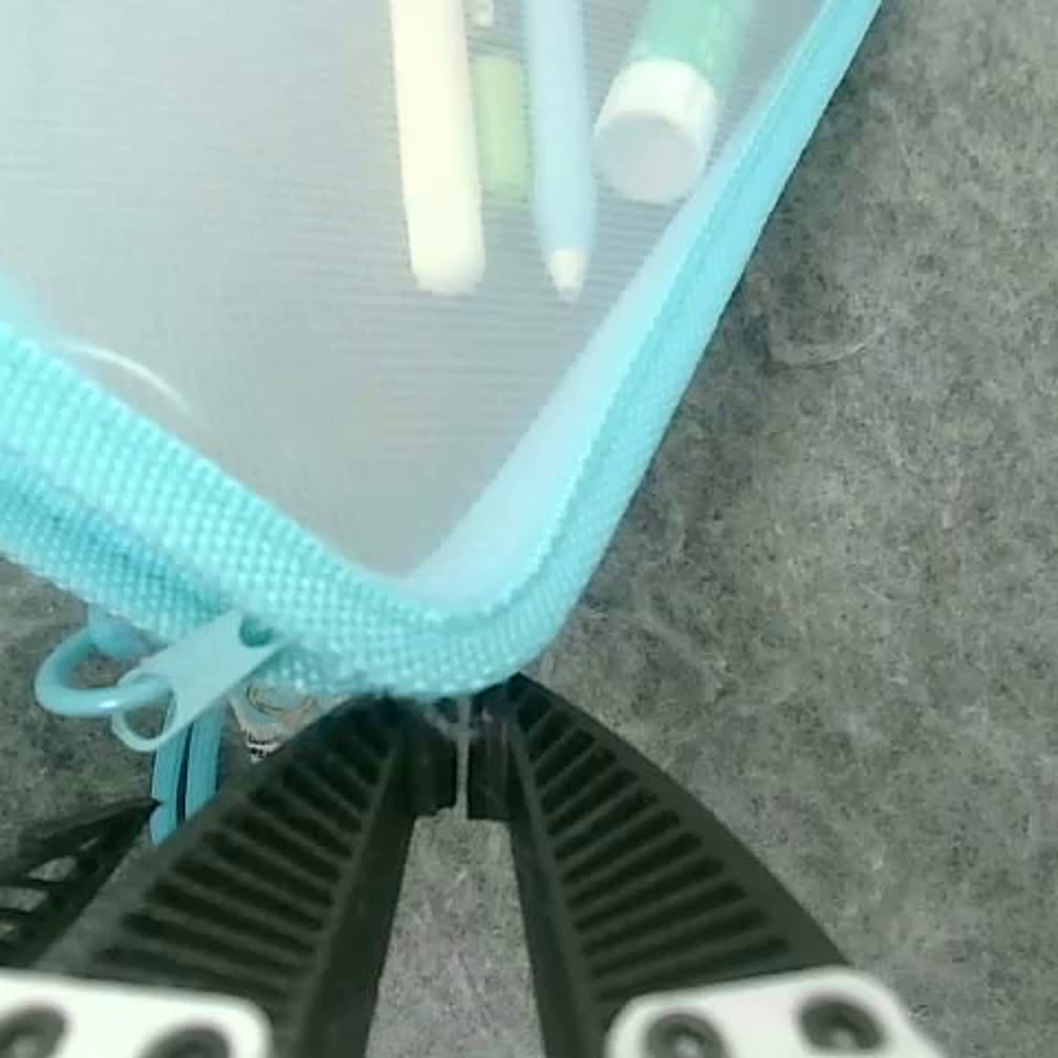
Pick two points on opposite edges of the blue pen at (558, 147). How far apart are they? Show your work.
Actual size: about 1.1 cm
Edges: (531, 149), (591, 146)
Size in the image = sqrt((591 - 531)^2 + (149 - 146)^2) = 60 px
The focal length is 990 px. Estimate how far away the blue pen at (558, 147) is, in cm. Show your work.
Depth = focal length * actual size / size in the image = 990 * 1.1 / 60 = 18.1 cm
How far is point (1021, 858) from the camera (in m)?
0.222
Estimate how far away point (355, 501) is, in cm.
17.8
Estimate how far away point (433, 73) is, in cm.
19.2
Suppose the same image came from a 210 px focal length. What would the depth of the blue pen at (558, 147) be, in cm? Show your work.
Depth = focal length * actual size / size in the image = 210 * 1.1 / 60 = 3.9 cm
